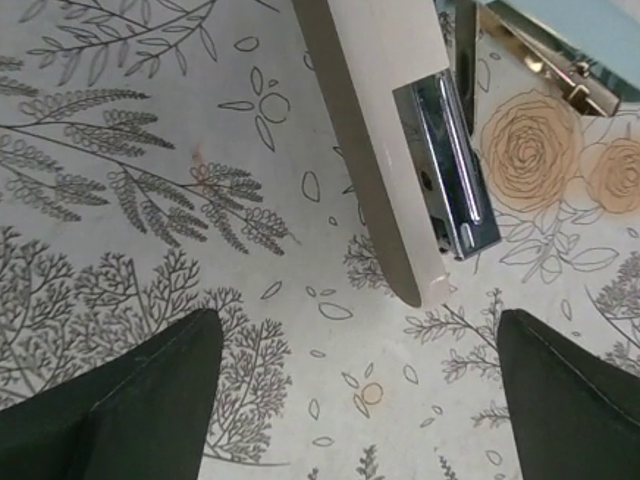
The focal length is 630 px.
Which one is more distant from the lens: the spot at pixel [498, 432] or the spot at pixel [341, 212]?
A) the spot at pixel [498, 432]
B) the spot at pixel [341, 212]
A
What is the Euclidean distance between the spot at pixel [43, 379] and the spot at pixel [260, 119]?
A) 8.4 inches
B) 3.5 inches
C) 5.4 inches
B
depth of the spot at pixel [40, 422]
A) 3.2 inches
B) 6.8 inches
A
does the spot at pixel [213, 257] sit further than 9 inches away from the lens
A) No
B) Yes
A
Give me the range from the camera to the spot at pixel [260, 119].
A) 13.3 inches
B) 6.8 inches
B
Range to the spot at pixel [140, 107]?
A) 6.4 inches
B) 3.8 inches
A
